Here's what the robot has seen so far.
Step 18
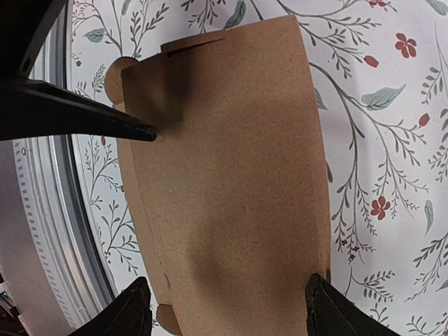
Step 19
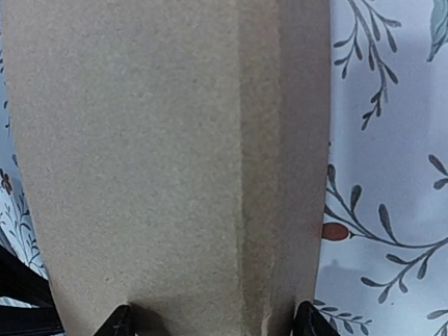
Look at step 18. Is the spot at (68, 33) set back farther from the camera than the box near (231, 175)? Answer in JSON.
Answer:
{"value": true}
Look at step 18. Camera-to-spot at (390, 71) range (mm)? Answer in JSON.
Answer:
{"value_mm": 113}
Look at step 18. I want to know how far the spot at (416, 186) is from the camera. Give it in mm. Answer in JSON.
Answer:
{"value_mm": 116}
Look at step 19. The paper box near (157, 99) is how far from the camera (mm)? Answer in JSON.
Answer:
{"value_mm": 69}
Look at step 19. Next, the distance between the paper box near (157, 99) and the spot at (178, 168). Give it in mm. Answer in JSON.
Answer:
{"value_mm": 14}
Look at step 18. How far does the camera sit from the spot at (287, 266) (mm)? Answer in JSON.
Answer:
{"value_mm": 95}
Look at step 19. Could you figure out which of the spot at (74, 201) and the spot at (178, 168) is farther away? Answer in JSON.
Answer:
{"value": "spot at (74, 201)"}
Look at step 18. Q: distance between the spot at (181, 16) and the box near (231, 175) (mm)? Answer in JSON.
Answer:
{"value_mm": 131}
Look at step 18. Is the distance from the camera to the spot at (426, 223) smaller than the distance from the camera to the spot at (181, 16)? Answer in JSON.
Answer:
{"value": true}
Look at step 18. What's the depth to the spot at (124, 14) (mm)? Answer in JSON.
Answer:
{"value_mm": 166}
